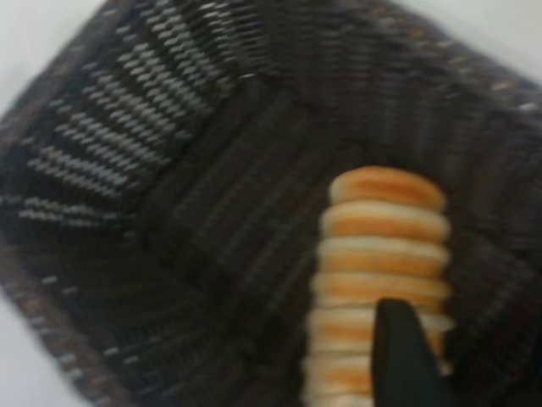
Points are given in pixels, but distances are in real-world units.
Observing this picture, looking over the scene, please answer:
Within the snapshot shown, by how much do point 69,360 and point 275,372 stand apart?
112 mm

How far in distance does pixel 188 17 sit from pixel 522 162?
181mm

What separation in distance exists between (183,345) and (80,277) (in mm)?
61

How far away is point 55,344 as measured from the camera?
220mm

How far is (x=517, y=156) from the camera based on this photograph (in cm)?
21.3

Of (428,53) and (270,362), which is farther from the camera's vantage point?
(270,362)

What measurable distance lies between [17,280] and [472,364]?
0.731 ft

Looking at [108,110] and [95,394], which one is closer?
[95,394]

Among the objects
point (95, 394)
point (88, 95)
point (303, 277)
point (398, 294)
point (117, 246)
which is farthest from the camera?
point (117, 246)

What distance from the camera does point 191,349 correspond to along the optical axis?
261mm

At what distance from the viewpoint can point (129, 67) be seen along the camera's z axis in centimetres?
27.3

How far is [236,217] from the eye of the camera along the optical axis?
312mm

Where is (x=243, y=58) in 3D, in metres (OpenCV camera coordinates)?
(-0.014, -0.093, 0.322)

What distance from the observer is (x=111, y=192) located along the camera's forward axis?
12.65 inches

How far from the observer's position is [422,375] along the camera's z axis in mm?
91

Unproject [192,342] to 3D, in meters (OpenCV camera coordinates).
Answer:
(-0.038, 0.070, 0.268)

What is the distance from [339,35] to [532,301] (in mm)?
164

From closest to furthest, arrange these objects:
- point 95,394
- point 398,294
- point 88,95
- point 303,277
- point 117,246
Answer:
point 95,394
point 398,294
point 88,95
point 303,277
point 117,246

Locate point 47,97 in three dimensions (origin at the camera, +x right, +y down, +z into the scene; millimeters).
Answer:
(-107, -54, 256)

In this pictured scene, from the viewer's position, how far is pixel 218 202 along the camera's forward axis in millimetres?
318

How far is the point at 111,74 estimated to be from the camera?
0.268 meters

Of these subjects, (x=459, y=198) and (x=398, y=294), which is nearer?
(x=398, y=294)

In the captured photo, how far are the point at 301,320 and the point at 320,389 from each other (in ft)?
0.219
